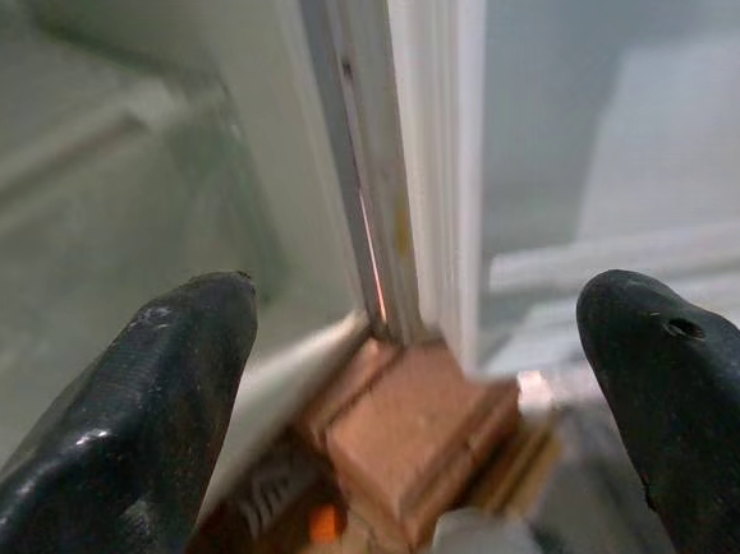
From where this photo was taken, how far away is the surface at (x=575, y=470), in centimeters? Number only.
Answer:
62.9
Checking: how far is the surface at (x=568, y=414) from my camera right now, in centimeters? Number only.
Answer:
67.4
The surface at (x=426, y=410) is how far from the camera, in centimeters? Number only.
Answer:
48.9
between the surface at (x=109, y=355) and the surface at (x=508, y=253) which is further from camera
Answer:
surface at (x=508, y=253)
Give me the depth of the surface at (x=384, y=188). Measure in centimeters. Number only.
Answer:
36.6
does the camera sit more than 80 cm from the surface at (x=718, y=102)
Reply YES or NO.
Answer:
NO
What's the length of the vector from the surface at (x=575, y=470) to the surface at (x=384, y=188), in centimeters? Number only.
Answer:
46.8
